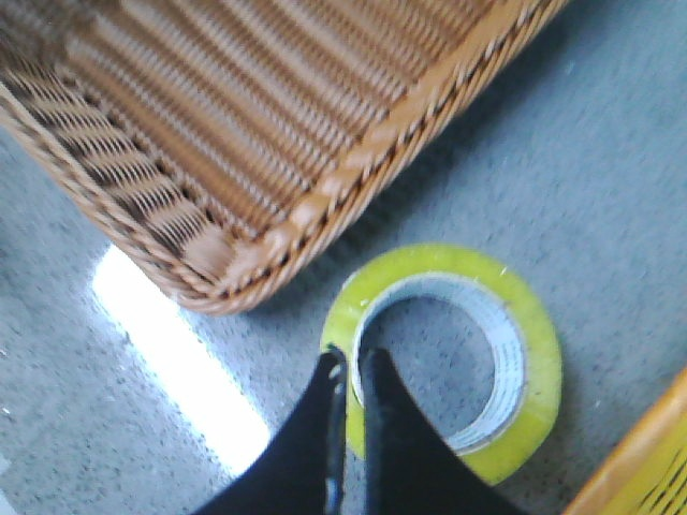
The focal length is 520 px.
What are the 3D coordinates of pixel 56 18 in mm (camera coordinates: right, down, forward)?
(-169, -132, 308)

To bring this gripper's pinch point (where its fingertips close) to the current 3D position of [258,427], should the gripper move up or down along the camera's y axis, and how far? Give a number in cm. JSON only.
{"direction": "down", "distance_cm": 6.4}

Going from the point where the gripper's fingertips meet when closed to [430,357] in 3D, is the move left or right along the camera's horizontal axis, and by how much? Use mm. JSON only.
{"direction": "right", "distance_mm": 45}

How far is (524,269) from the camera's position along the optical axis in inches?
11.78

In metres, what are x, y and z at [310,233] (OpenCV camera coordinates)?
(-0.017, -0.006, 0.236)

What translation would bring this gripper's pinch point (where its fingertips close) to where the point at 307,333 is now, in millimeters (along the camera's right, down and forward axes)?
(-23, 16, 174)

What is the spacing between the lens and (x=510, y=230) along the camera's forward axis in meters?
0.305

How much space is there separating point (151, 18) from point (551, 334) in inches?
11.36

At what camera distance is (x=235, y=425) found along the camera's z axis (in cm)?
27.9

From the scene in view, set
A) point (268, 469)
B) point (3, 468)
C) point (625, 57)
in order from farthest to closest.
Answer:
point (625, 57)
point (3, 468)
point (268, 469)

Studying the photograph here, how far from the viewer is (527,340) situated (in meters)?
0.242

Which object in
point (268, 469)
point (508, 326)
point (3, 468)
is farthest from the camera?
point (3, 468)

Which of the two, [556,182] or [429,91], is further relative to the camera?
[556,182]

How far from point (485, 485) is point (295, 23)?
0.308m

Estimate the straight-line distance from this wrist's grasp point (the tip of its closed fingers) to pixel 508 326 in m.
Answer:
0.154

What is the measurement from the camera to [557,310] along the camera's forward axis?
0.962ft

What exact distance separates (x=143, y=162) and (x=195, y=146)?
0.032m

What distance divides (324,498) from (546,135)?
0.981 feet

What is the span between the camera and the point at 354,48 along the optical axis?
318 millimetres

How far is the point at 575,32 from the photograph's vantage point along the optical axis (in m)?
0.335

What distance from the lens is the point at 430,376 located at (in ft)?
0.935

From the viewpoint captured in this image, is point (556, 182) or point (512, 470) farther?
point (556, 182)

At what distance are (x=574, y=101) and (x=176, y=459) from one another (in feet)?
1.008

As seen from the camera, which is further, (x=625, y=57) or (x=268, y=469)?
(x=625, y=57)

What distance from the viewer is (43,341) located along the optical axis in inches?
11.45

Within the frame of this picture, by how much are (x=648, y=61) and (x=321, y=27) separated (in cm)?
20.5

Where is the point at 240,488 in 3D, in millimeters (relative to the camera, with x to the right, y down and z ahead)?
(-14, 31, 68)
